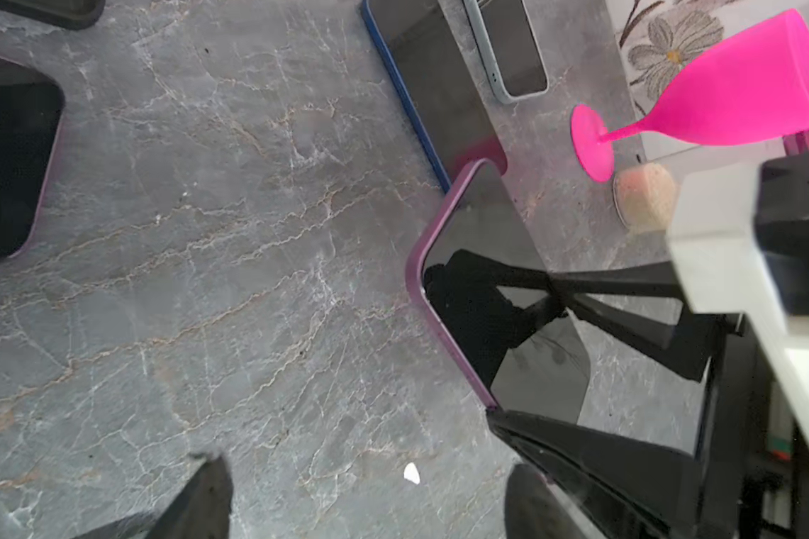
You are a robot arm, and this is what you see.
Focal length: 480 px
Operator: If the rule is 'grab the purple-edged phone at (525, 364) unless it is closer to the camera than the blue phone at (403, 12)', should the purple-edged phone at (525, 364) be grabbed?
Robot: No.
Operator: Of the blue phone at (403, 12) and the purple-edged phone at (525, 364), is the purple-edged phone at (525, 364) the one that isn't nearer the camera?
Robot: No.
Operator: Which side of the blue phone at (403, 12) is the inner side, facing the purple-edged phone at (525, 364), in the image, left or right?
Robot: Right.
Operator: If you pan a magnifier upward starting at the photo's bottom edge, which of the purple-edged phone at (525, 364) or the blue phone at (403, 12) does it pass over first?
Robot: The purple-edged phone.
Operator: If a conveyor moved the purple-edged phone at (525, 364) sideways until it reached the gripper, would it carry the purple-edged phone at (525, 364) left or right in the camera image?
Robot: Left.
